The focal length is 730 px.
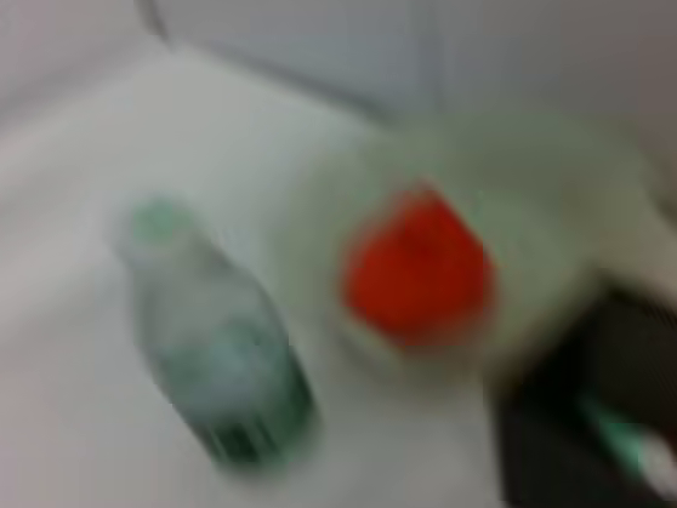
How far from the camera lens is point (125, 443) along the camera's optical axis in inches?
16.52

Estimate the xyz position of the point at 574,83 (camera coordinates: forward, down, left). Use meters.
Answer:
(0.456, -0.106, -0.145)

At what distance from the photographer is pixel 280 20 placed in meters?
0.635

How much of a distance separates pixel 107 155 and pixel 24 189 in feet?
0.263

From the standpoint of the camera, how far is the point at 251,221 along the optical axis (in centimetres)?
57.1

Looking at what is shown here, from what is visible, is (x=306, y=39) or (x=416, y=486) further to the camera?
(x=306, y=39)

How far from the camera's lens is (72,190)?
0.667 m

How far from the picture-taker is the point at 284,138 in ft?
2.159

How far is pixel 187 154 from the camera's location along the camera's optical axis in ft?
2.215

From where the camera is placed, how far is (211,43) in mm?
745

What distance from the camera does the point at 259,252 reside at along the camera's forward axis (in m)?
0.538

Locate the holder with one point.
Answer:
[572, 443]

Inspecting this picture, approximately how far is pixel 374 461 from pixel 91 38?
0.559m

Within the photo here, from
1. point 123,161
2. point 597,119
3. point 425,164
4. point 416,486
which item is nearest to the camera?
point 416,486

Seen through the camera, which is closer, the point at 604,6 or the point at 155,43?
the point at 604,6

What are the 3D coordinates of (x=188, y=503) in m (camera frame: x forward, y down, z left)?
(0.379, 0.128, 0.077)

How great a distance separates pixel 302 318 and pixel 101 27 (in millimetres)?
442

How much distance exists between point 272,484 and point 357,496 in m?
0.045

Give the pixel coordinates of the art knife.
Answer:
(632, 449)

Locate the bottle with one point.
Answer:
(225,364)
